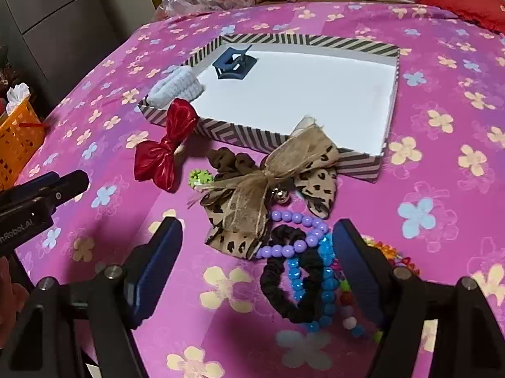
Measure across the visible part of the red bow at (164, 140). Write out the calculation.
Actual span ≈ 10.0 cm
Edge pixels: (151, 180), (178, 98)
Span in pixels = √((178 - 151)² + (180 - 98)²) = 86 px
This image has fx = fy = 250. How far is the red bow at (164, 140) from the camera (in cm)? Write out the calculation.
Distance from the camera = focal length · actual span / span in pixels = 250 · 10.0 / 86 = 29.1 cm
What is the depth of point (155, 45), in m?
0.66
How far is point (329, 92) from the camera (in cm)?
31.2
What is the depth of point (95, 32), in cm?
113.0
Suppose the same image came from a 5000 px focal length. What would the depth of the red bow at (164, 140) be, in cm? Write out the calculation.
Distance from the camera = focal length · actual span / span in pixels = 5000 · 10.0 / 86 = 581.4 cm
